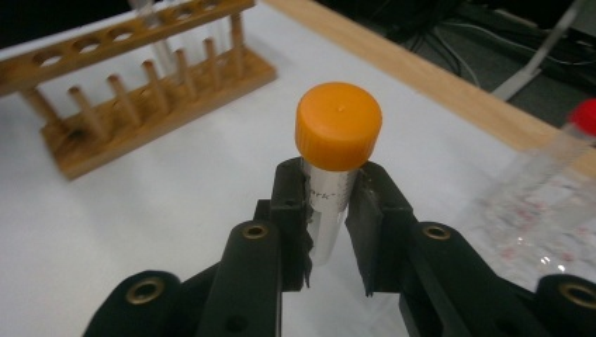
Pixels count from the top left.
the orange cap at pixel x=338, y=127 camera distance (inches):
2.3
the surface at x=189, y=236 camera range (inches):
9.7
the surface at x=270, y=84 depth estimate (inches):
14.4
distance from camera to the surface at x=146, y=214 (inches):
10.1
